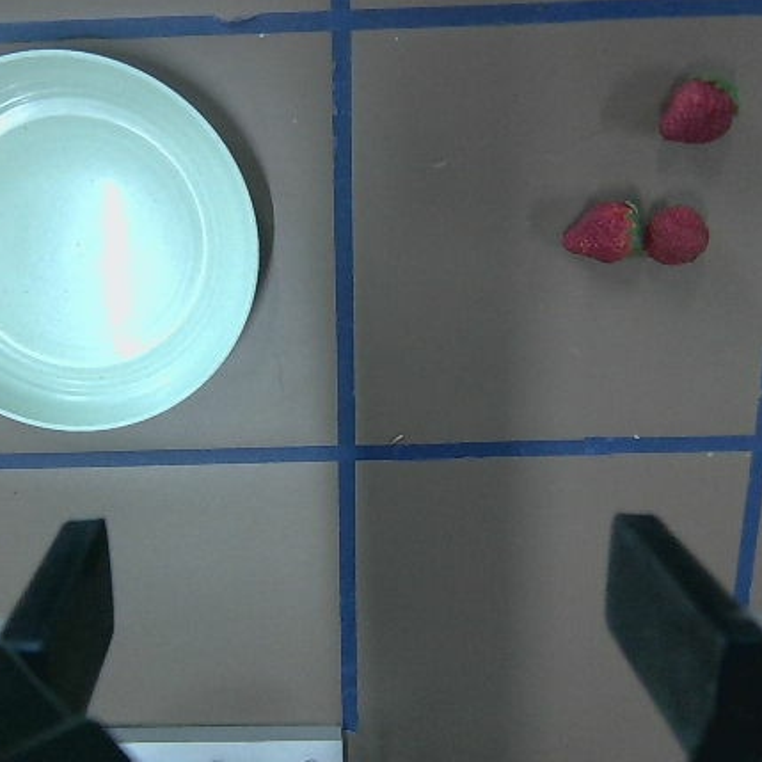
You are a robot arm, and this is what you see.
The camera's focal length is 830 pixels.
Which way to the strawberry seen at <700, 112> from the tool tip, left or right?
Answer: Right, no doubt.
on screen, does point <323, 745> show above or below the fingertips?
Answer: In the photo, point <323, 745> is below the fingertips.
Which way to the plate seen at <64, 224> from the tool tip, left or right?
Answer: Left, no doubt.
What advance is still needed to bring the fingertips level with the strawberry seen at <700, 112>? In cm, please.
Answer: About 27.3 cm along the axis.
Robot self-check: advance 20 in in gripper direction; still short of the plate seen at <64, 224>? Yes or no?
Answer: No.
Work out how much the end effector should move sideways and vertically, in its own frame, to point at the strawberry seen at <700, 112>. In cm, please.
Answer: Move the gripper 17.8 cm right and 9.3 cm up.
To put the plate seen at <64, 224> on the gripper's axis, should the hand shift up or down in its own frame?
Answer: In the gripper's frame, the vertical direction toward the plate seen at <64, 224> is up.
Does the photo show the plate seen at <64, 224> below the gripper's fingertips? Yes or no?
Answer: No.
